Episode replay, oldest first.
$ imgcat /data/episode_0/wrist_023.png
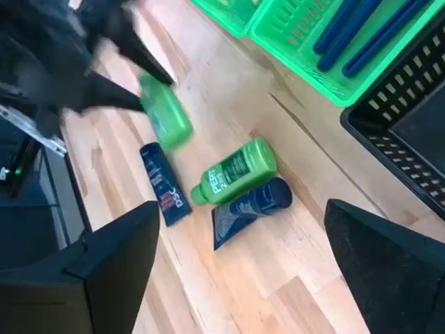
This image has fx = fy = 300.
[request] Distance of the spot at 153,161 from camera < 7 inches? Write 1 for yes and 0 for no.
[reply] 0
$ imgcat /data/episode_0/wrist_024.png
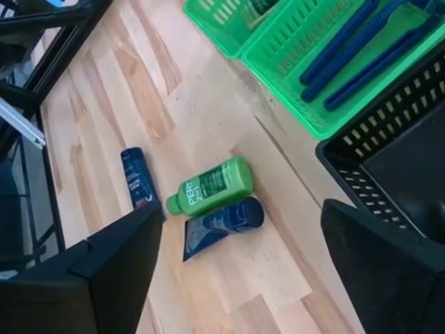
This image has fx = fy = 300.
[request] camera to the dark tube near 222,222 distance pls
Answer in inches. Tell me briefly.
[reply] It's roughly 10.6 inches from the lens.
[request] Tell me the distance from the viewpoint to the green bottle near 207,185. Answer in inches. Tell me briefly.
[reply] The depth is 11.7 inches.
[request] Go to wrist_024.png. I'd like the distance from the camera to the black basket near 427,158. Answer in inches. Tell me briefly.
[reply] Roughly 8.5 inches.
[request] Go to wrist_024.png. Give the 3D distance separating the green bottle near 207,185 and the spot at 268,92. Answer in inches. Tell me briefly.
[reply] I get 4.5 inches.
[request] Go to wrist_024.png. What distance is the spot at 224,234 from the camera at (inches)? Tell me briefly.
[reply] I'd say 11.6 inches.
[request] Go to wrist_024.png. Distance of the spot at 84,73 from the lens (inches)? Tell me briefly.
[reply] Close to 21.5 inches.
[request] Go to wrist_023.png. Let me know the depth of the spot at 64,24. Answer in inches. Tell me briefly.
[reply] Close to 8.8 inches.
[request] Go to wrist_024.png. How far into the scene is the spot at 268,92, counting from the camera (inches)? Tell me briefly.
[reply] 12.1 inches.
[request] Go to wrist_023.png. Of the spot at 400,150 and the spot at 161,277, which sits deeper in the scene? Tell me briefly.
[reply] The spot at 161,277 lies farther out.
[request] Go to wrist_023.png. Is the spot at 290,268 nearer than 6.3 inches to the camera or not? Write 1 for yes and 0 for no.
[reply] 0
